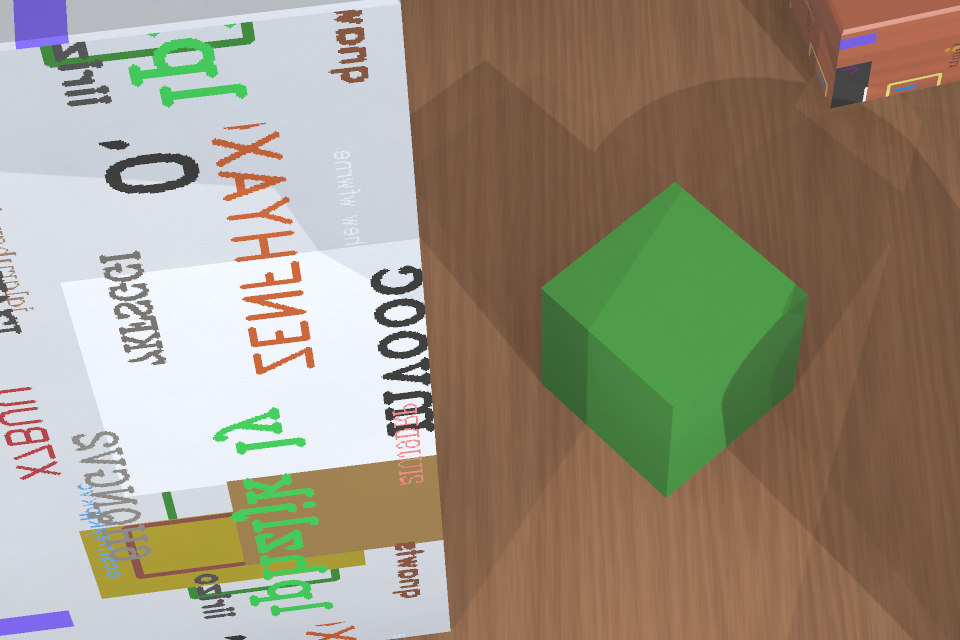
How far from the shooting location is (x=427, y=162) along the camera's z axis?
60.0cm

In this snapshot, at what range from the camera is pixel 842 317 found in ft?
1.885

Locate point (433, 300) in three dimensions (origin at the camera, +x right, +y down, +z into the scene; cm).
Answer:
(-1.0, -0.4, 58.0)

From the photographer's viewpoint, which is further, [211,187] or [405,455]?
[405,455]

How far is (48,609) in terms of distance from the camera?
1.650 ft

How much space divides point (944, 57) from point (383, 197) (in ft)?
0.776

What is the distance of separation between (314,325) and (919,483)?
17.7 centimetres

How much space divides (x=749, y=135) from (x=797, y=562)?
11.1cm

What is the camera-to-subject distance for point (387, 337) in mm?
435

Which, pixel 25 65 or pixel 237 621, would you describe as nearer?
pixel 25 65

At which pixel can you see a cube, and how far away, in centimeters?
(670, 338), 52.7 centimeters

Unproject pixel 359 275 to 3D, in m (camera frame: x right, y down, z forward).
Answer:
(-0.020, -0.007, 0.418)

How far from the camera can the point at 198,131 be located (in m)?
0.379

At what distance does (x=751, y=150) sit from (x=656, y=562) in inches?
4.31

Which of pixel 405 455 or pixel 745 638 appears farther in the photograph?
pixel 745 638

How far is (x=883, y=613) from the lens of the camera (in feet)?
1.759

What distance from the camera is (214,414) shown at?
17.66 inches

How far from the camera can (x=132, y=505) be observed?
47.2 cm
